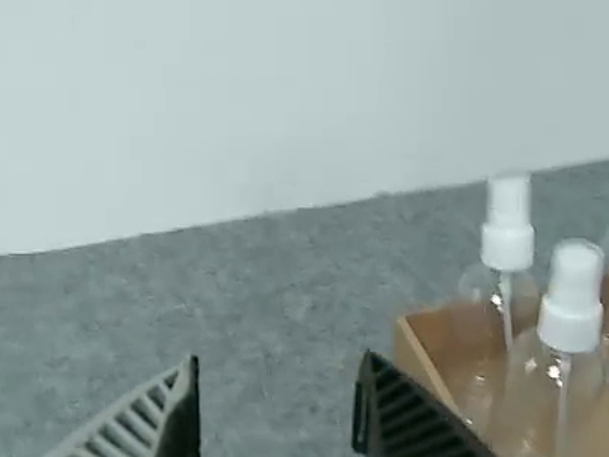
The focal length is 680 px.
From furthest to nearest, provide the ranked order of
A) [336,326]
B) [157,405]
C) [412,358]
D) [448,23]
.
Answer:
[448,23]
[336,326]
[412,358]
[157,405]

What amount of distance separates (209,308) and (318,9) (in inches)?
8.02

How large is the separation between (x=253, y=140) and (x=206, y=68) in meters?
0.060

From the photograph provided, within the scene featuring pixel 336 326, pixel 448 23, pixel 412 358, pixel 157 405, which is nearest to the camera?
pixel 157 405

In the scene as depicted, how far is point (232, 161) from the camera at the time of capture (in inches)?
18.92

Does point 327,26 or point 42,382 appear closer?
point 42,382

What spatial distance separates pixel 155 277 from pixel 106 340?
57mm

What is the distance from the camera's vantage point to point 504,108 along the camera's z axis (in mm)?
516

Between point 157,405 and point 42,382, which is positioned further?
point 42,382

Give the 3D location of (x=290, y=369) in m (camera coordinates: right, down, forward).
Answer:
(-0.007, 0.077, 0.367)

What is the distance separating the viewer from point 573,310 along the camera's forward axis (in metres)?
0.257

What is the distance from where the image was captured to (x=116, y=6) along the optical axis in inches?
16.25

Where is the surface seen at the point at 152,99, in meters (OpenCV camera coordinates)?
(-0.100, -0.084, 0.446)

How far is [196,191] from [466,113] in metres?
0.206

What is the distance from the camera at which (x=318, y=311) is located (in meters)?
0.400

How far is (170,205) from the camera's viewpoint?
1.587 ft

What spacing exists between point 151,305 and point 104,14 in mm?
179

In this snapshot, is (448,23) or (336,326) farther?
(448,23)

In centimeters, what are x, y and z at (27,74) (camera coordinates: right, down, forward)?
(-17.2, -9.5, 41.9)

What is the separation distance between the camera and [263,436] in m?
0.335

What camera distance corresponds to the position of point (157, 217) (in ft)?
1.591

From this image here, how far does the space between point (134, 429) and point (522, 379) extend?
0.239 m

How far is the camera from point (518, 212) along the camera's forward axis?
29.1 cm
